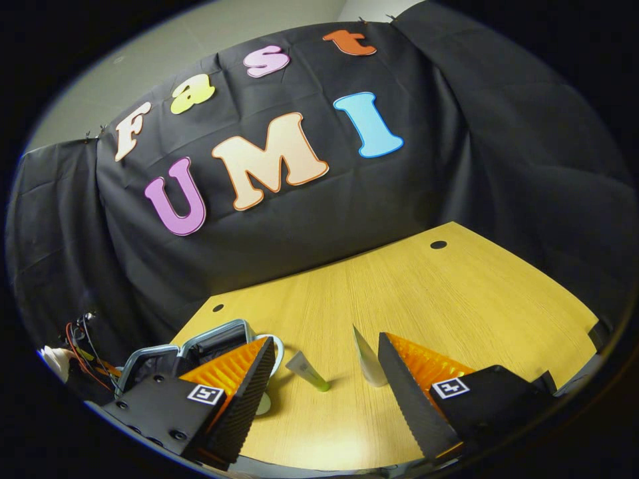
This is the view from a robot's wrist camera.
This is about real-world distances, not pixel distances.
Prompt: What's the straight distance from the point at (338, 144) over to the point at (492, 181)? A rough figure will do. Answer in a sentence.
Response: From the point at (338, 144) to the point at (492, 181) it is 0.64m.

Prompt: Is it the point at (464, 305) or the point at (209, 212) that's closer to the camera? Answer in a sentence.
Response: Comparing the point at (464, 305) and the point at (209, 212), the smaller distance from the camera belongs to the point at (464, 305).

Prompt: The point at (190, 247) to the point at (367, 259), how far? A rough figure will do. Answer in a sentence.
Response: The 3D distance between the point at (190, 247) and the point at (367, 259) comes to 0.70m.

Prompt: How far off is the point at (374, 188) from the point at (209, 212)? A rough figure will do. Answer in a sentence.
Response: The vector from the point at (209, 212) to the point at (374, 188) has a length of 0.61m.

